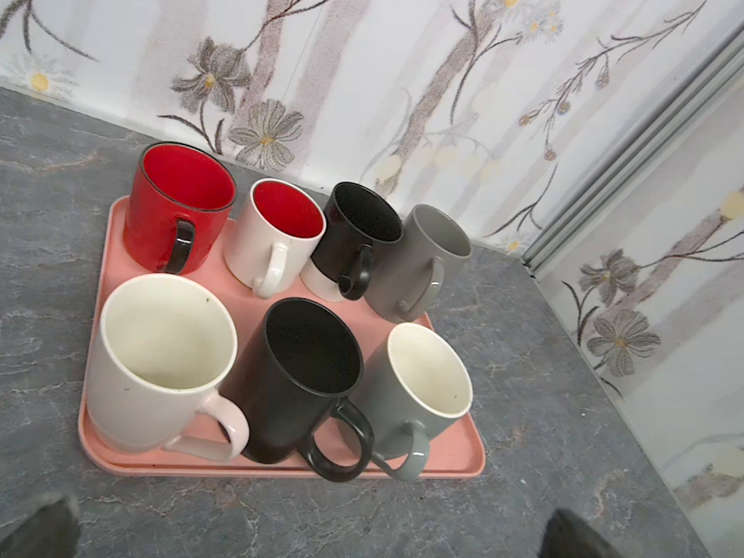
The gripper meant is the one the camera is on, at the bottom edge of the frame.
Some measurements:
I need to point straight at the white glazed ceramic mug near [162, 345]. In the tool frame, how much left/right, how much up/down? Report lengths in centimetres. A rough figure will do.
Left 10 centimetres / down 11 centimetres
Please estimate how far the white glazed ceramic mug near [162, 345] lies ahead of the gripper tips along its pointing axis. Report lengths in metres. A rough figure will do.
0.21 metres
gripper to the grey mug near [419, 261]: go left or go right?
Right
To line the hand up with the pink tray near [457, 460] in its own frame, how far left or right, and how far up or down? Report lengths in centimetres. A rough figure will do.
Right 15 centimetres / down 28 centimetres
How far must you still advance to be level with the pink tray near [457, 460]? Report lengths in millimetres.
269 millimetres
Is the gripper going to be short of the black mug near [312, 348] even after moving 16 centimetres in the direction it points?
Yes
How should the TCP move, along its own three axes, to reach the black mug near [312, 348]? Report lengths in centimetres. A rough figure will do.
Right 1 centimetre / down 14 centimetres / forward 25 centimetres
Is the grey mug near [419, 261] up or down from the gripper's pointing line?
Down
